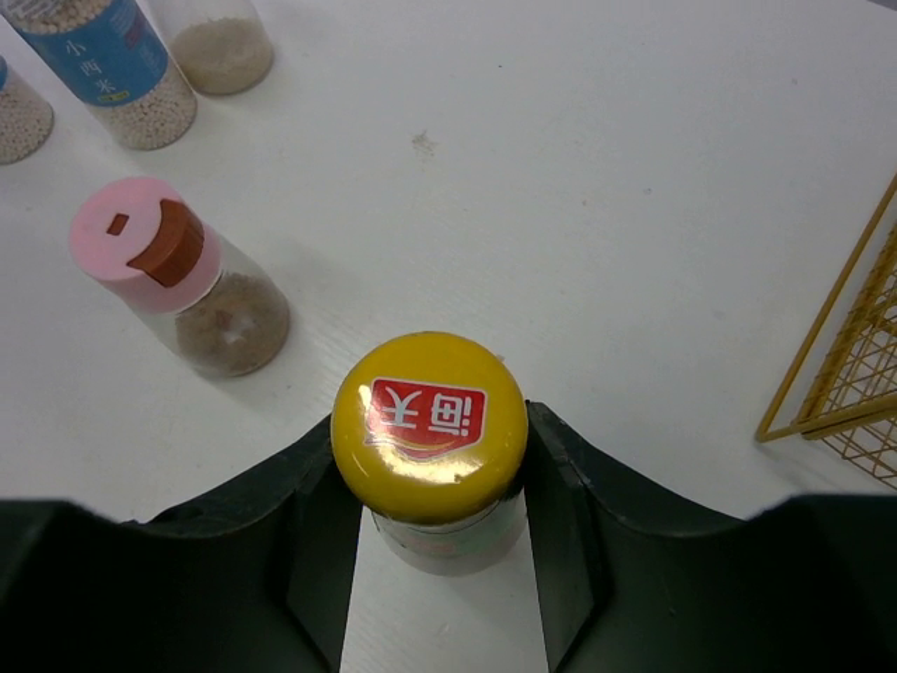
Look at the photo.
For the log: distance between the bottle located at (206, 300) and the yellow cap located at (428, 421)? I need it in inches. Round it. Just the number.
7
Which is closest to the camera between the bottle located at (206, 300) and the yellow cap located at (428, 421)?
yellow cap
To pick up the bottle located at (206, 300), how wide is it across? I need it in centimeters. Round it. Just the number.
5
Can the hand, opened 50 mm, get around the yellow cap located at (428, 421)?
Yes
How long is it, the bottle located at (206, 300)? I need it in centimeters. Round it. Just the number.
11
